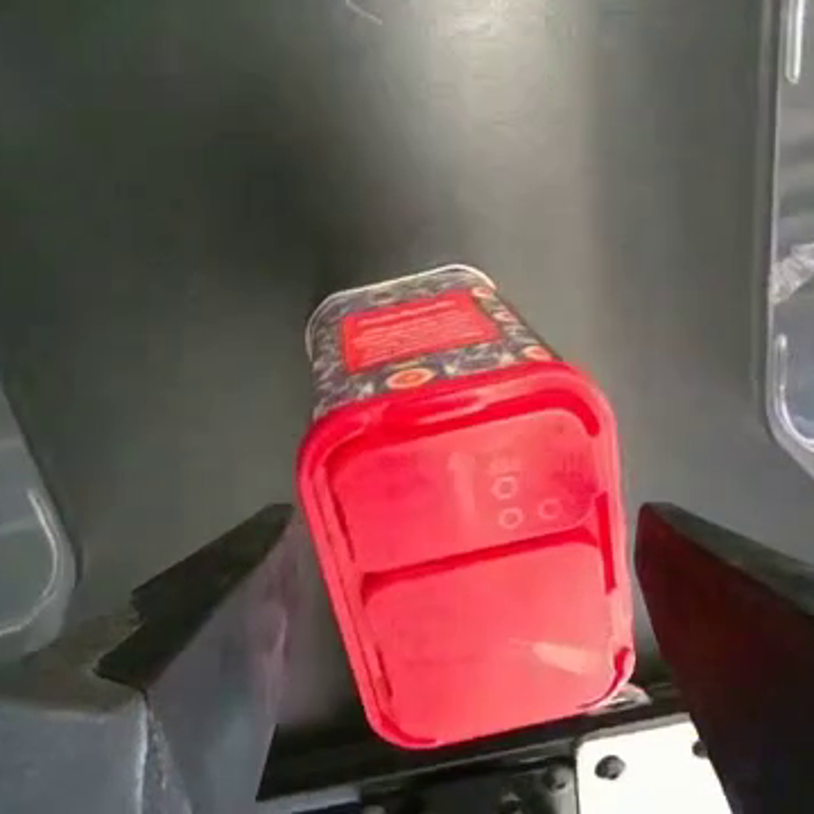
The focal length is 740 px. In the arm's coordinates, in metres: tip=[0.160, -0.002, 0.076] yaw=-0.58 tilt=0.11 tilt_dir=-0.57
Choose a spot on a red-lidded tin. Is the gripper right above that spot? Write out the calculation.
Red-lidded tin: pixel (457, 543)
Going straight down, the gripper lands at: (481, 535)
Gap right in the image ≈ -0.003 m
Gap up in the image ≈ -0.001 m
Image right, in the arm's axes = (cos(yaw), sin(yaw)) = (cos(-0.58), sin(-0.58)) = (0.836, -0.548)
Image up, in the arm's axes = (-sin(yaw), cos(yaw)) = (0.548, 0.836)
Move = gap right × image right + gap up × image up = -0.003 × (0.836, -0.548) + (-0.001) × (0.548, 0.836) = (-0.003, 0.001) m
Goal = tip + move = (0.160, -0.002) + (-0.003, 0.001) = (0.157, -0.001) m
Distance to move = √((-0.003)² + 0.001²) = 0.003 m
Lined up (within 0.02 m)? 0.003 < 0.02, so yes
